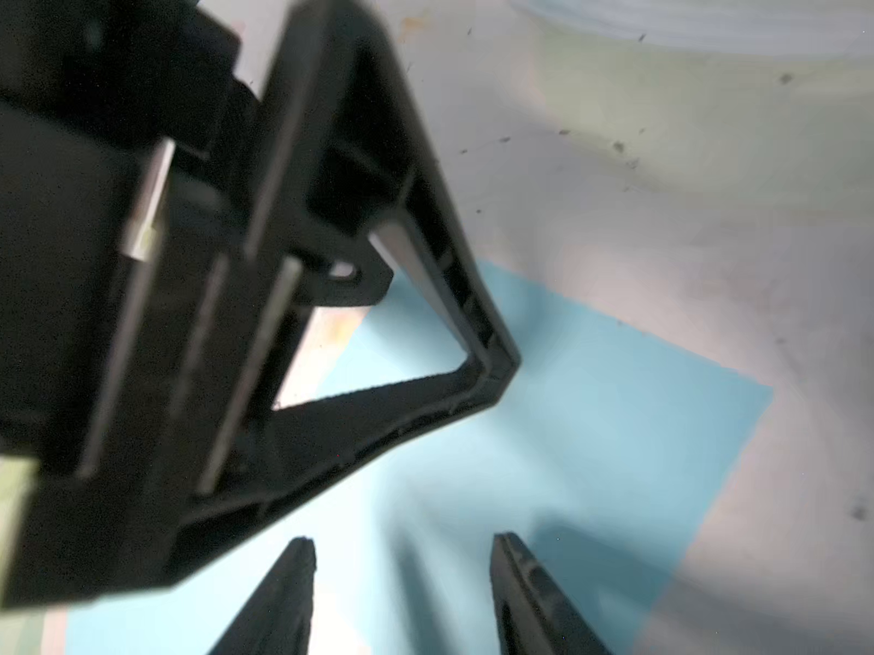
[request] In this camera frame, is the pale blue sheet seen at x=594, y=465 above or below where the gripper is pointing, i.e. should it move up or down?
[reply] Up
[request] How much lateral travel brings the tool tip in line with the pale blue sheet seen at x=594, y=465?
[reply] 5.4 cm to the right
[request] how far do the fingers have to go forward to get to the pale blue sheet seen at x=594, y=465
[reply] Around 1.4 cm
